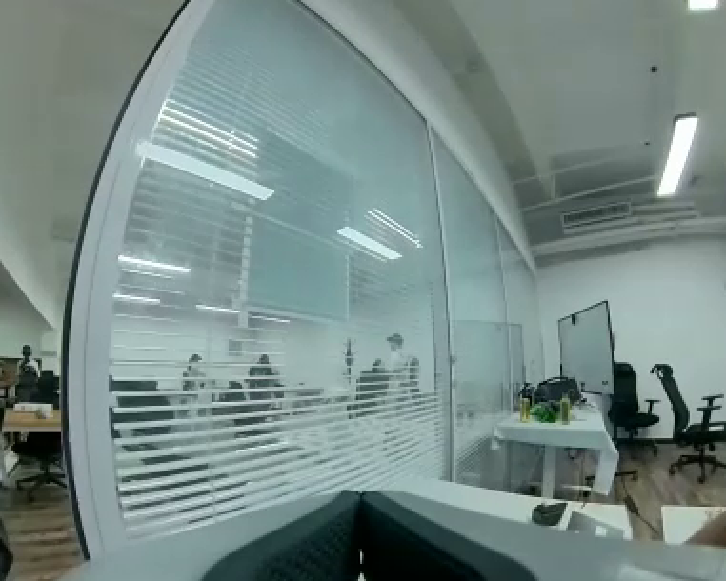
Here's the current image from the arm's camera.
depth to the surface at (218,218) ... 52 cm.
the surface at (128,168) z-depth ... 39 cm.
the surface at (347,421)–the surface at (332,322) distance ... 25 cm.
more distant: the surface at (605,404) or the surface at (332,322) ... The surface at (605,404).
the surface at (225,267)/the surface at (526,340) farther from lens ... The surface at (526,340).
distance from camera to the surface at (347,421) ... 65 cm.
